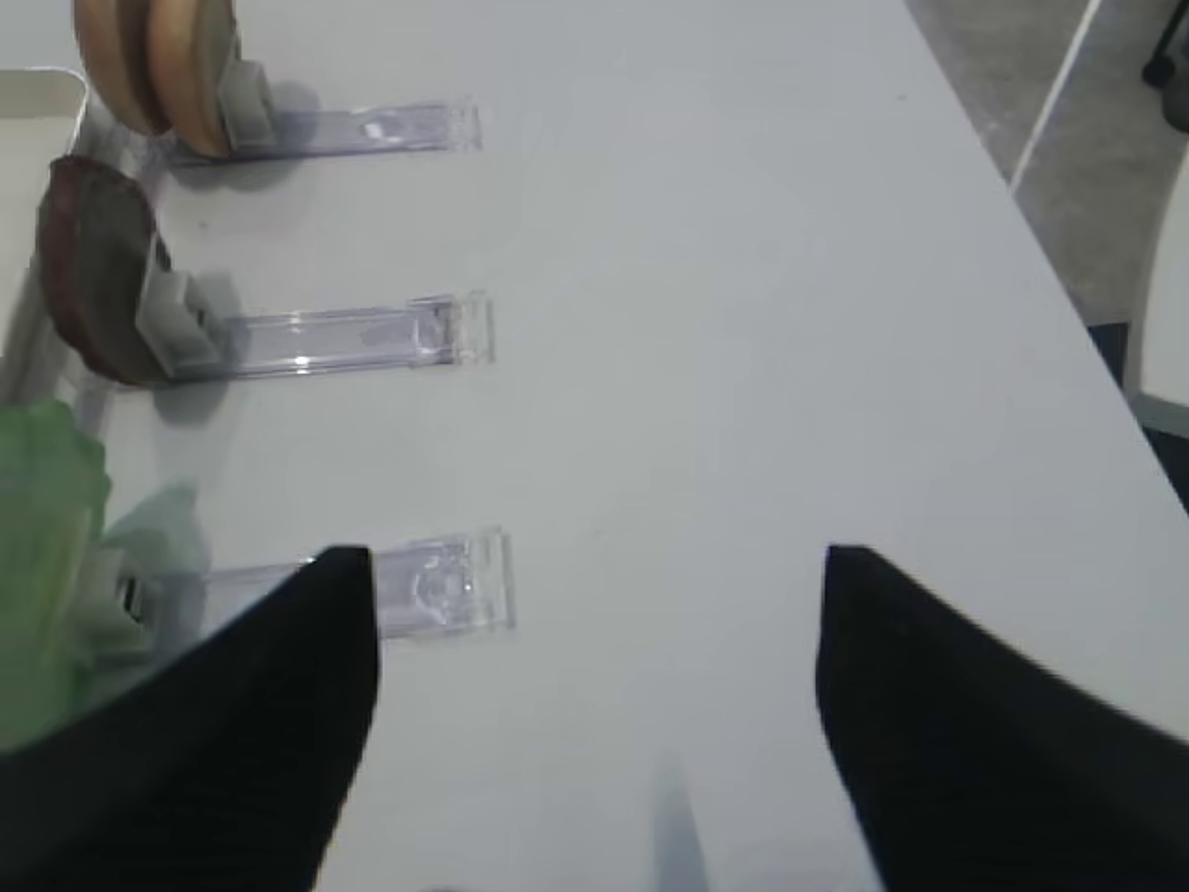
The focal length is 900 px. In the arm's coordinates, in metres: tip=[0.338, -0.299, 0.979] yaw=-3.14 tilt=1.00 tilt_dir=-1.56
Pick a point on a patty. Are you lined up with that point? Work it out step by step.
Patty: pixel (91, 268)
Where the gripper would land, going straight down: (603, 875)
Offset right in the image ~ -0.186 m
Offset up in the image ~ 0.187 m
Image right, in the arm's axes = (cos(yaw), sin(yaw)) = (cos(-3.14), sin(-3.14)) = (-1.000, -0.002)
Image up, in the arm's axes = (-sin(yaw), cos(yaw)) = (0.002, -1.000)
Move = offset right * image right + offset up * image up = -0.186 * (-1.000, -0.002) + 0.187 * (0.002, -1.000) = (0.186, -0.187) m
Target = tip + move = (0.338, -0.299) + (0.186, -0.187) = (0.524, -0.486) m
Length of the move = sqrt(0.186**2 + (-0.187)**2) = 0.264 m
Lined up (within 0.02 m)? 0.264 >= 0.02, so no
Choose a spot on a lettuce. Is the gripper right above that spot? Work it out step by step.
Lettuce: pixel (39, 558)
Where the gripper would land, going straight down: (603, 875)
Offset right in the image ~ -0.175 m
Offset up in the image ~ 0.079 m
Image right, in the arm's axes = (cos(yaw), sin(yaw)) = (cos(-3.14), sin(-3.14)) = (-1.000, -0.002)
Image up, in the arm's axes = (-sin(yaw), cos(yaw)) = (0.002, -1.000)
Move = offset right * image right + offset up * image up = -0.175 * (-1.000, -0.002) + 0.079 * (0.002, -1.000) = (0.175, -0.079) m
Target = tip + move = (0.338, -0.299) + (0.175, -0.079) = (0.513, -0.378) m
Length of the move = sqrt(0.175**2 + (-0.079)**2) = 0.192 m
Lined up (within 0.02 m)? 0.192 >= 0.02, so no
